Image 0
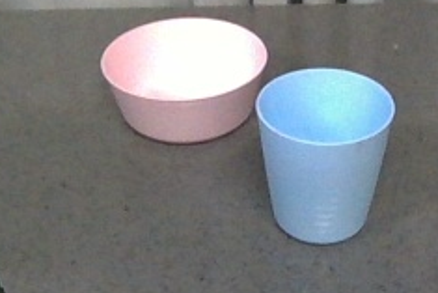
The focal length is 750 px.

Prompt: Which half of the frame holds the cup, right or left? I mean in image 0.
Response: right

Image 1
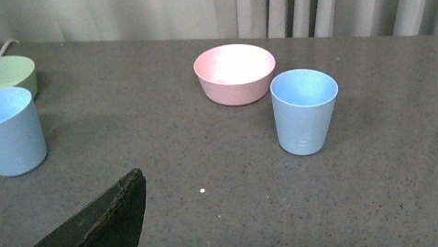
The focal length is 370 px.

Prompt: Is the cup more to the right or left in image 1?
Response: right

